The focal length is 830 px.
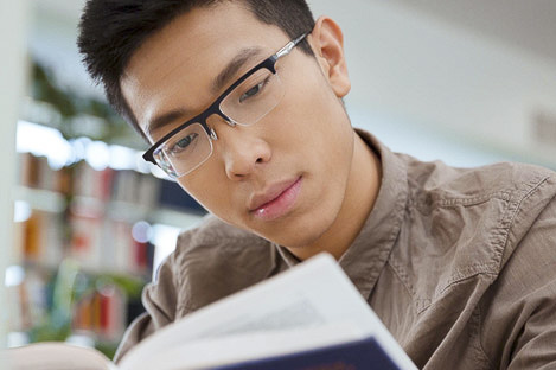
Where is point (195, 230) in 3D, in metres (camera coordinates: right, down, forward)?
(-0.13, 0.07, 1.34)

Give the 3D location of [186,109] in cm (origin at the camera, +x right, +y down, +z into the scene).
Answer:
(-11, -9, 103)

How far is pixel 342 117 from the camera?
1102mm

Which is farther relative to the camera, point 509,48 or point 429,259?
point 509,48

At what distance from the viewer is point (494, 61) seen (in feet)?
16.8

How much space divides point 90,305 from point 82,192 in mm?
535

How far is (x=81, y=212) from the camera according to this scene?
13.4 ft

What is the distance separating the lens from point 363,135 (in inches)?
49.2

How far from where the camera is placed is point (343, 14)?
4.53m

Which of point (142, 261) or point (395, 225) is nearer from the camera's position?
point (395, 225)

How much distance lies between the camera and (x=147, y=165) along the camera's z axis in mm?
4204

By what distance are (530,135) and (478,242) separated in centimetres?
452

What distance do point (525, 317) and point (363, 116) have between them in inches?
153

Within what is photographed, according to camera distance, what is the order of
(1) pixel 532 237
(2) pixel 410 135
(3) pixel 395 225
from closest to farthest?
(1) pixel 532 237 < (3) pixel 395 225 < (2) pixel 410 135

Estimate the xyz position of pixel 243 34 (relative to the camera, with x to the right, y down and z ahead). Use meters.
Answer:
(-0.04, -0.18, 1.04)

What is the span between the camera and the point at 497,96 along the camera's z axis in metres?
5.09

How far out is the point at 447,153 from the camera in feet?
17.5

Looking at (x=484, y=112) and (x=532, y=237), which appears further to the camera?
(x=484, y=112)

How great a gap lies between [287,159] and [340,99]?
0.75ft

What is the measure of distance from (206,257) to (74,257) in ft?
9.26

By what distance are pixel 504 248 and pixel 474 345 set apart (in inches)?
4.5

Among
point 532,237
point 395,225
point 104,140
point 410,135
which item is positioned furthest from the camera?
point 410,135

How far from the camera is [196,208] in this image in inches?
174
